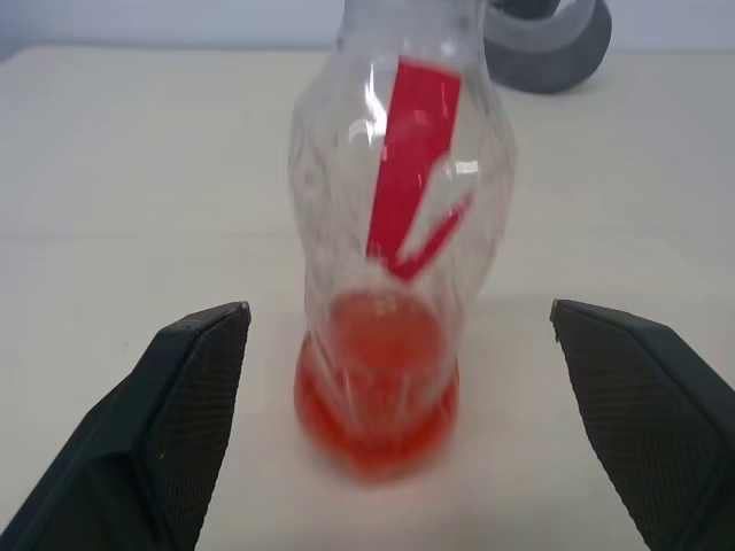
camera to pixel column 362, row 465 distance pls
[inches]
6.0 in from the camera.
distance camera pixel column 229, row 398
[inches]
Around 3.4 in.
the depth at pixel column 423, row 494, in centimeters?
Close to 14.7 cm.
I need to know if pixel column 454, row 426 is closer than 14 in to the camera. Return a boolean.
true
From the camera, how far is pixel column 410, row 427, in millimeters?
It's about 154 mm away.
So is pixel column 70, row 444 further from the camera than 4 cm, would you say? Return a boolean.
true
